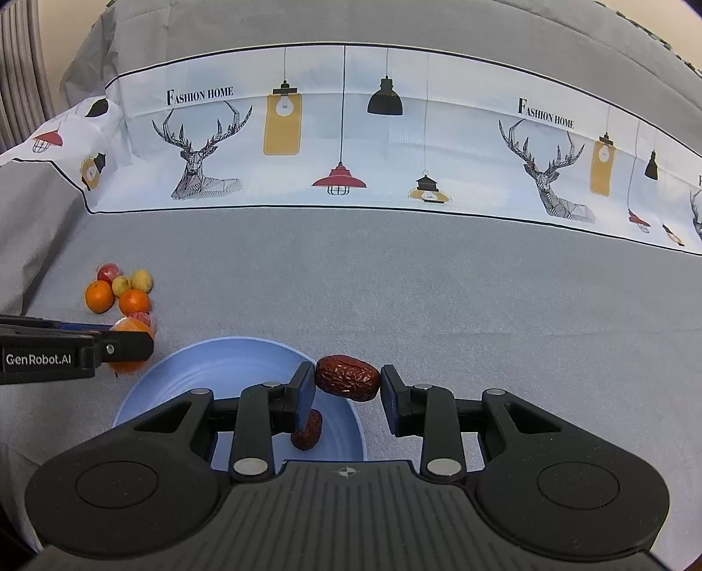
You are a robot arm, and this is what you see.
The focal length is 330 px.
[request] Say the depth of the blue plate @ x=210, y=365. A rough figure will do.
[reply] 260 mm.
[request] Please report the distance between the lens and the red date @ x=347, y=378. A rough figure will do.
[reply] 143 mm.
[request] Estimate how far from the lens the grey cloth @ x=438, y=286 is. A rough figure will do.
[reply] 344 mm.
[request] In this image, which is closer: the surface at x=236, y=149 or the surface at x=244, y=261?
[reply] The surface at x=244, y=261.
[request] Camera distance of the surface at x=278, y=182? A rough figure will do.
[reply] 480 mm.
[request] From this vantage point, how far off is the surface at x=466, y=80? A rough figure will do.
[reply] 432 mm.
